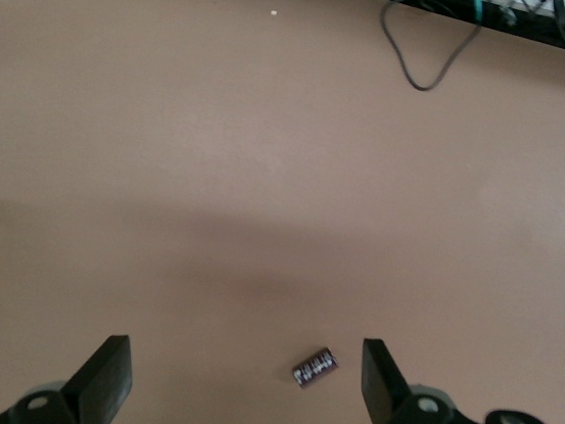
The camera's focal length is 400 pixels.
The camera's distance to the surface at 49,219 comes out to 52.9 centimeters.
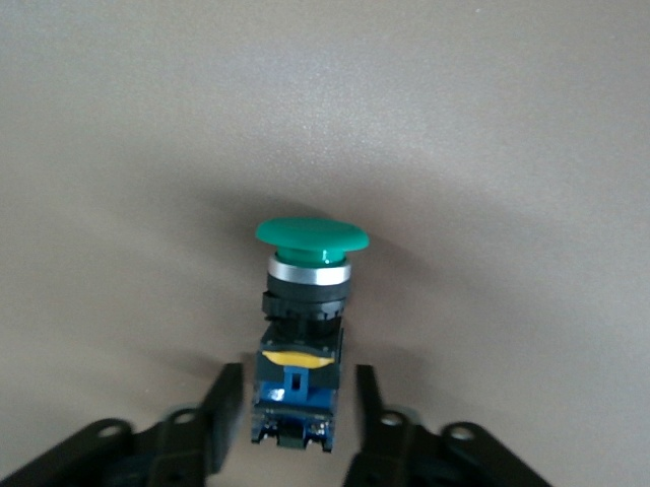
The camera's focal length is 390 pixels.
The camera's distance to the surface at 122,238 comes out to 16.1 centimeters.
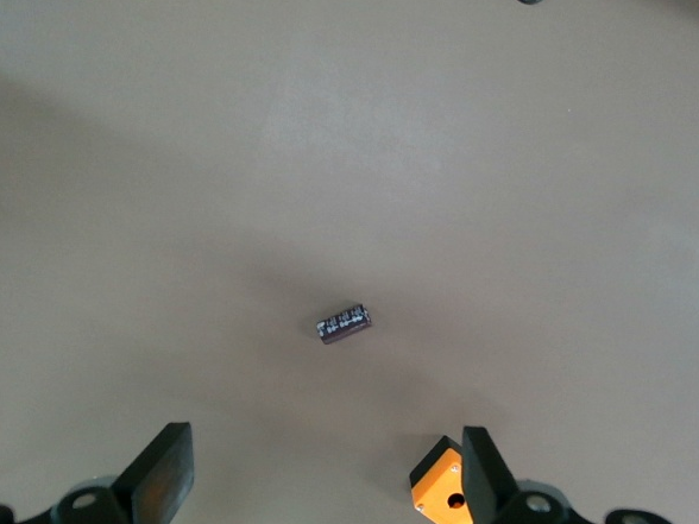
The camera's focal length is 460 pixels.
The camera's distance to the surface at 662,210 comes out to 54.8 centimeters.
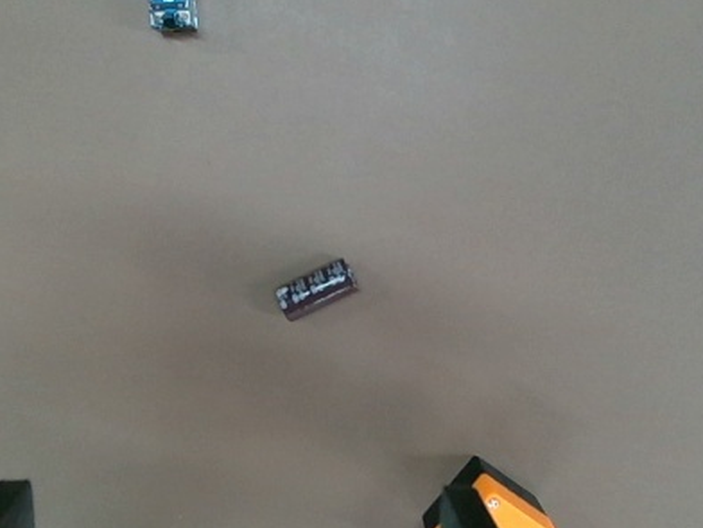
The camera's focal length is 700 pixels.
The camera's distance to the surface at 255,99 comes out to 54.2 centimeters.
